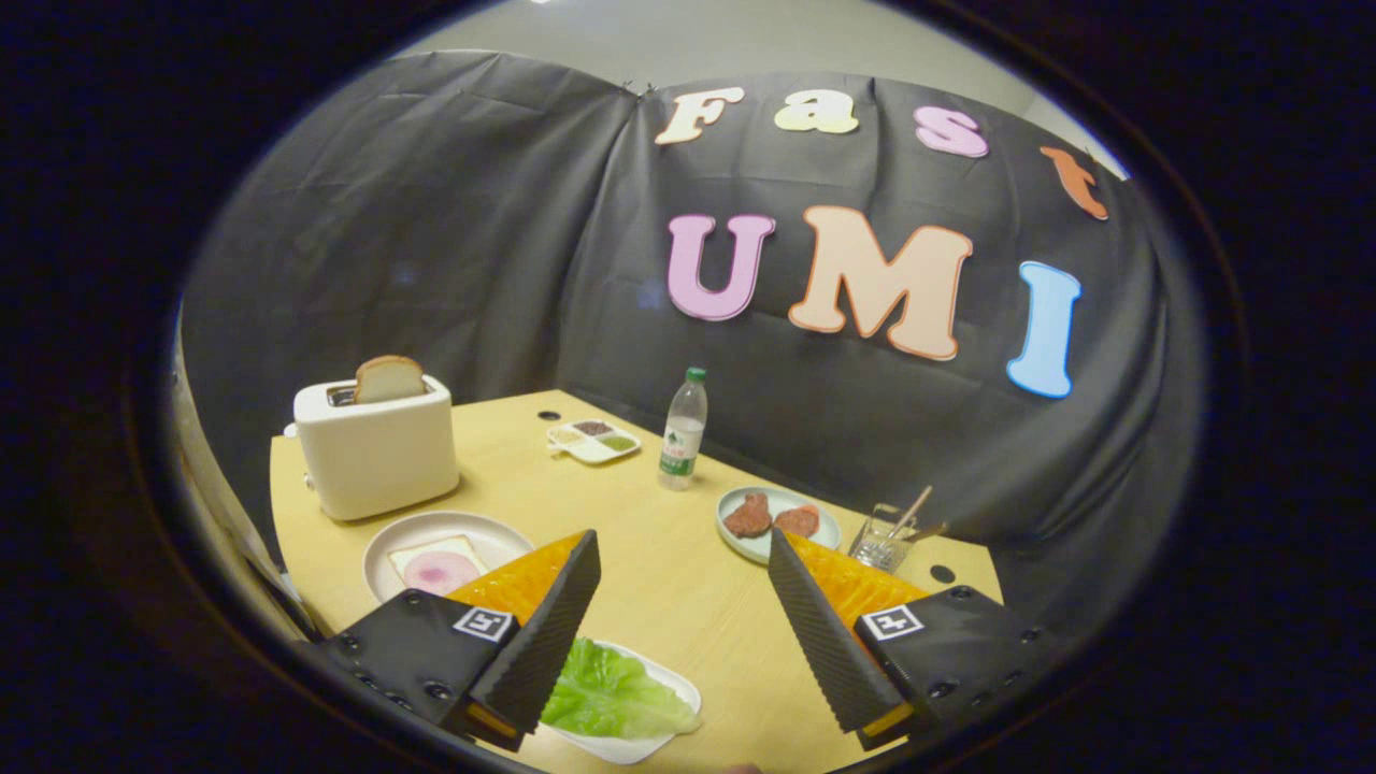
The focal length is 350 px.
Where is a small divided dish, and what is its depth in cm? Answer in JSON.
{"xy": [592, 438], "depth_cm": 68.0}
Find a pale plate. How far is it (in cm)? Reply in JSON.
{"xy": [747, 545], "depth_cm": 45.5}
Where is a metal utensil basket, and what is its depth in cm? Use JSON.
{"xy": [885, 542], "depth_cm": 39.2}
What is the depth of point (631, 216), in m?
0.891
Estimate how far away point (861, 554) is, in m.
0.408
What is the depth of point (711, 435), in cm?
85.0
